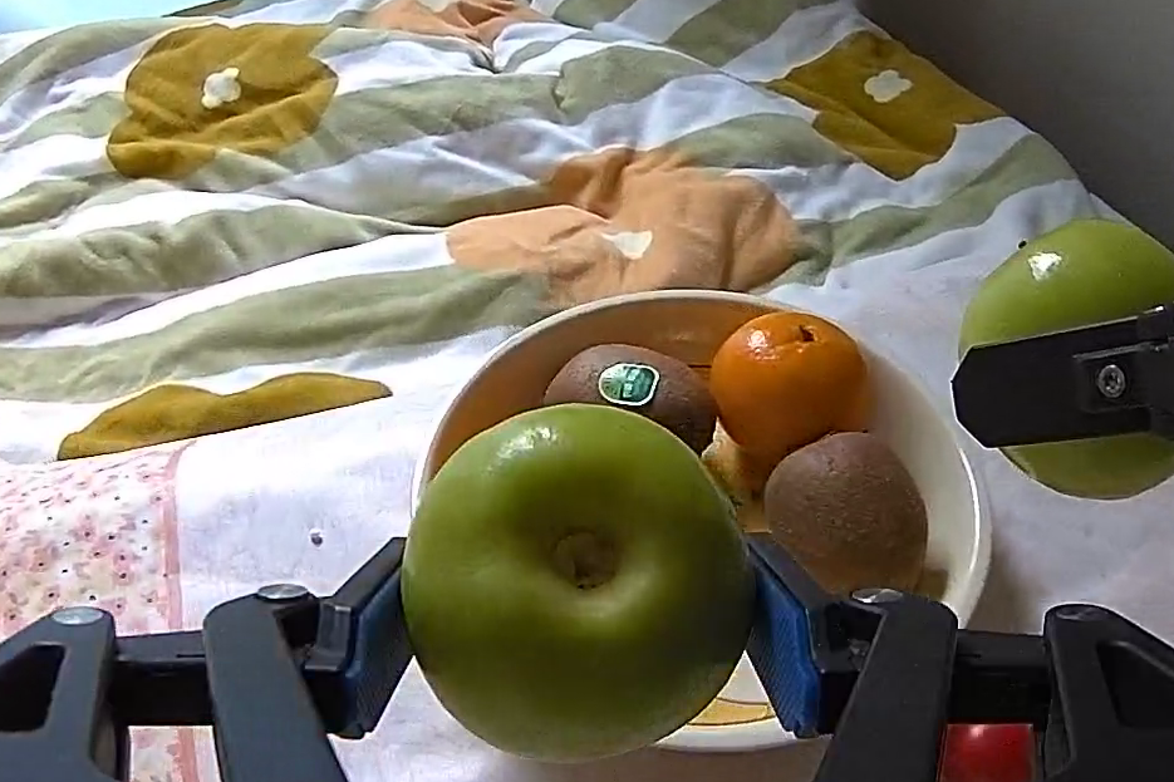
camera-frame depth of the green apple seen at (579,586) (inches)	4.7
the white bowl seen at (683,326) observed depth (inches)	15.2
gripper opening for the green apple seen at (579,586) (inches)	1.8
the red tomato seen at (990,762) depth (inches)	9.4
